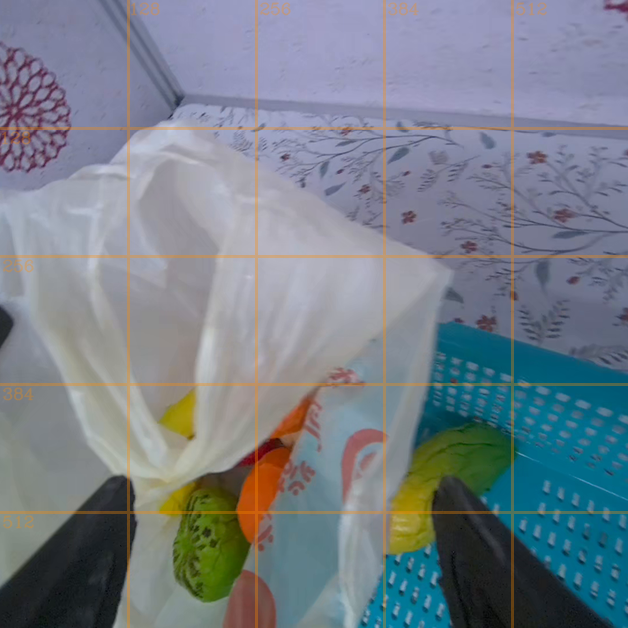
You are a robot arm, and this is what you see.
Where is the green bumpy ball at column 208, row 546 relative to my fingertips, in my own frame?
To get to the green bumpy ball at column 208, row 546: 0.054 m left, 0.208 m down and 0.111 m forward.
